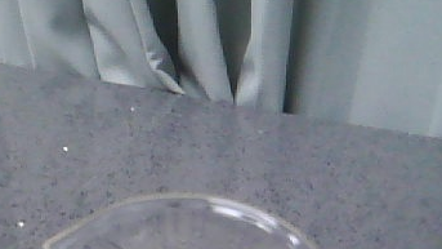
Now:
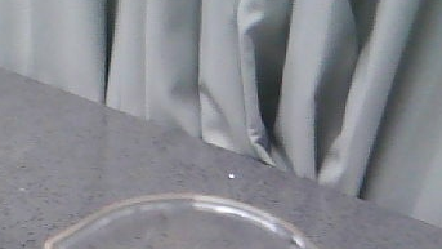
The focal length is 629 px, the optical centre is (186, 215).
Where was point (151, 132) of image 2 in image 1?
[39, 79]
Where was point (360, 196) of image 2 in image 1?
[285, 110]
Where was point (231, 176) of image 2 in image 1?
[132, 108]
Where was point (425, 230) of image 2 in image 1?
[363, 133]
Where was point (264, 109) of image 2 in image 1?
[161, 28]
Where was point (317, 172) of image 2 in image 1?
[233, 92]
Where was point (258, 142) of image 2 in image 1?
[160, 68]
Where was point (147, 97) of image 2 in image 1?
[29, 41]
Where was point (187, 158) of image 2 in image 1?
[81, 99]
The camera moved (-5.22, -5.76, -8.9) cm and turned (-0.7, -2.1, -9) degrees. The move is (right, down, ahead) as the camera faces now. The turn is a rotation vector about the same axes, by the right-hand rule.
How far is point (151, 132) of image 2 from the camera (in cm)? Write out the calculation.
In image 1: (39, 79)
Lens distortion: small
Corrected for the turn = (39, 79) rotated by (0.7, 2.1, 9) degrees = (86, 53)
Shift in y = 53 - 132 = -79 px
Pixels from centre = 53 - 215 = -162 px
Depth = (focal length * move down - pixels from centre * move ahead) / shift = (629 * (-5.76) - (-162) * (-8.9)) / (-79) = (-3623.04 - 1441.8) / (-79) = -5064.84 / (-79) = 64.1 cm
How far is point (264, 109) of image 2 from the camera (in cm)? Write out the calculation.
In image 1: (161, 28)
Lens distortion: small
Corrected for the turn = (161, 28) rotated by (0.7, 2.1, 9) degrees = (214, 20)
Shift in y = 20 - 109 = -89 px
Pixels from centre = 20 - 215 = -195 px
Depth = (focal length * move down - pixels from centre * move ahead) / shift = (629 * (-5.76) - (-195) * (-8.9)) / (-89) = (-3623.04 - 1735.5) / (-89) = -5358.54 / (-89) = 60.2 cm
